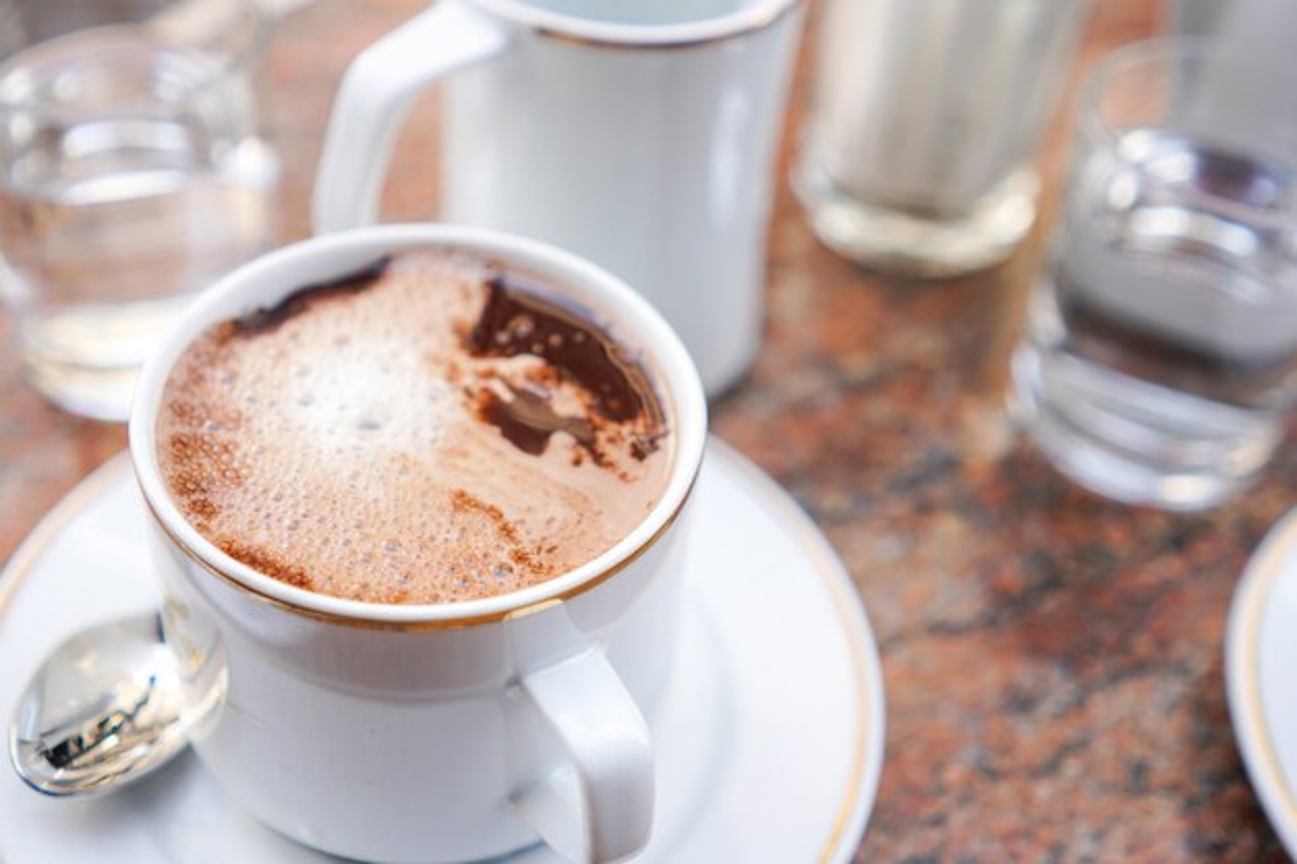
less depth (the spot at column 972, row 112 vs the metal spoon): the metal spoon
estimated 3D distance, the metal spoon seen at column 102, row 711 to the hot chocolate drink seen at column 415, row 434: 64 mm
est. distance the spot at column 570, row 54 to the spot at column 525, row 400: 71 mm
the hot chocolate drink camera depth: 363 mm
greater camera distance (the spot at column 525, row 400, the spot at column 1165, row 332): the spot at column 1165, row 332
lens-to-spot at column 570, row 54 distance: 413 mm
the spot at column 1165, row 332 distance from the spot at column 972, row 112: 59 mm
